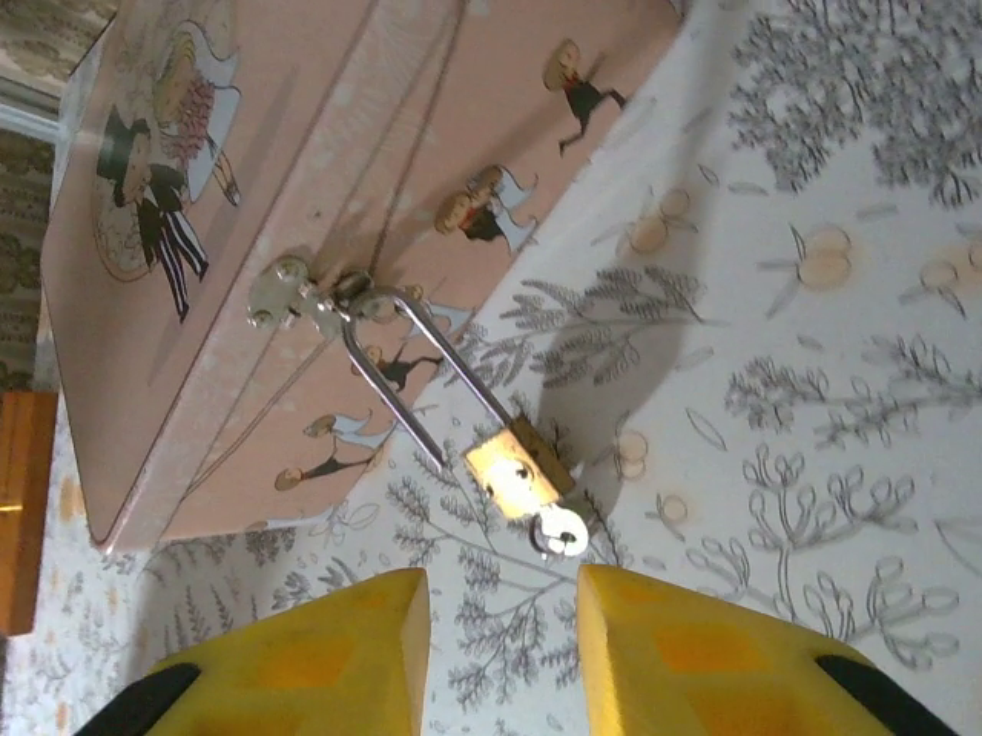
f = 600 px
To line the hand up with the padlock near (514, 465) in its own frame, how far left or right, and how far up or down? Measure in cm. right by 0.5 / down by 2.5
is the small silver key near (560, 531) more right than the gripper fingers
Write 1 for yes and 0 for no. 1
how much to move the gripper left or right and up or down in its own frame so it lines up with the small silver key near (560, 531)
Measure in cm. right by 1.9 / down by 4.8
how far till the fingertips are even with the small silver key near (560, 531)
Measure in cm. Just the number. 7.2
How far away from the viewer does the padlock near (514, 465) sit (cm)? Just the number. 16.9
